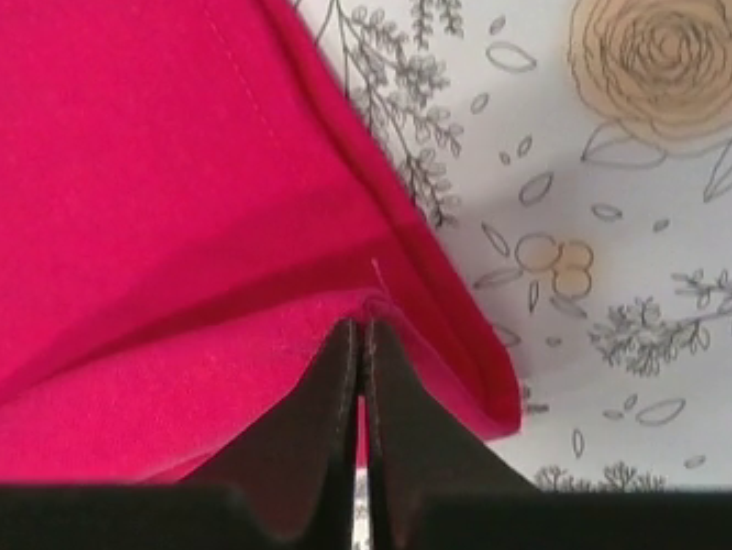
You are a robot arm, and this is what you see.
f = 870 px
Query: Please report the distance between the lens and point 462,293.
Result: 0.192 m.
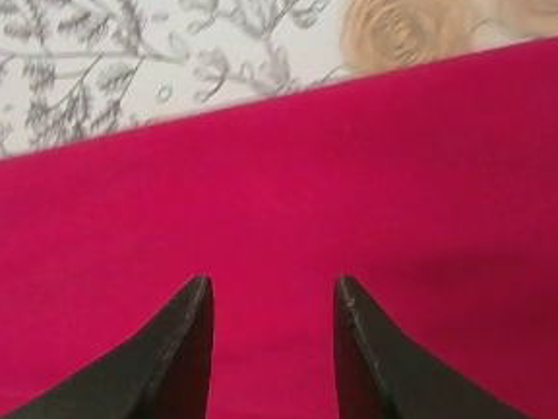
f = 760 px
Query: Please report the distance between the lens and point 95,37.
Result: 0.276 m.
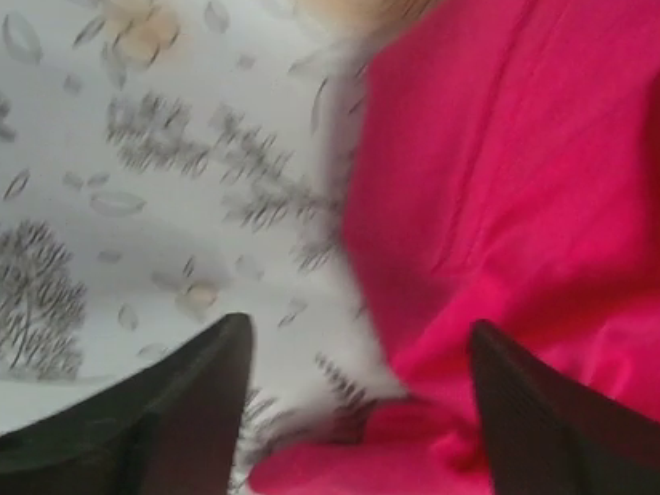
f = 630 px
Query: Please report the distance between the lens and point 170,342.
Result: 0.168 m.
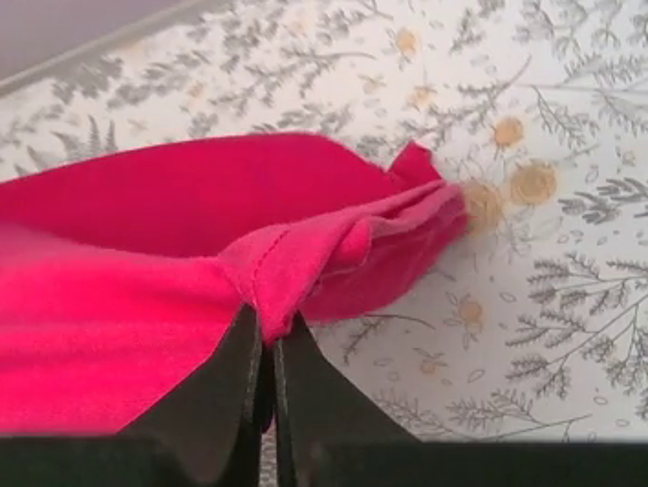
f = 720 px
Query: Please report the distance between the lens and point 581,77.
Result: 0.459 m.
